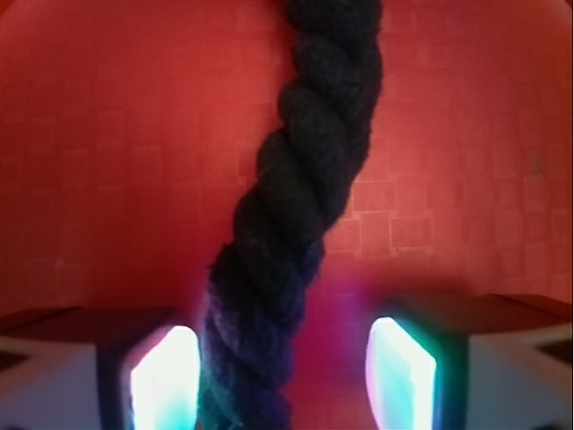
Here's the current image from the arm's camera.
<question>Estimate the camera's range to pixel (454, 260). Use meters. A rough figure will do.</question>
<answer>0.08 m</answer>
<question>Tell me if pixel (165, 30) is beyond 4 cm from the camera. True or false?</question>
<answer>True</answer>
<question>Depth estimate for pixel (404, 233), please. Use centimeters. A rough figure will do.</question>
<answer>7 cm</answer>
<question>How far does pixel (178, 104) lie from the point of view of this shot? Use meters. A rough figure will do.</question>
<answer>0.07 m</answer>
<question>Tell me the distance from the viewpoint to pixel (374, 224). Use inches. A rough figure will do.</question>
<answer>3 in</answer>
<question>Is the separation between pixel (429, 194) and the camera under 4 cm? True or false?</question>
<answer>False</answer>
